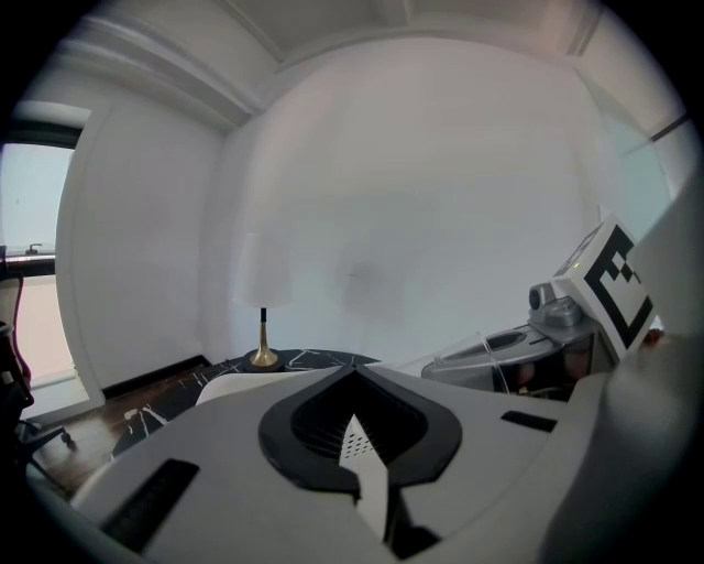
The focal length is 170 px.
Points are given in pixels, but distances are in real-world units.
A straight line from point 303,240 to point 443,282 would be 0.558 meters long.
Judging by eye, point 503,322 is 0.434 meters from the camera.
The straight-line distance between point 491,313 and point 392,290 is 0.346 meters.
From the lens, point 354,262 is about 0.595 meters away.
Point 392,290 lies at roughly 0.557 meters from the camera.
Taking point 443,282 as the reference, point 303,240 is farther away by 0.169 meters.
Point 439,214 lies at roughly 0.486 meters from the camera.
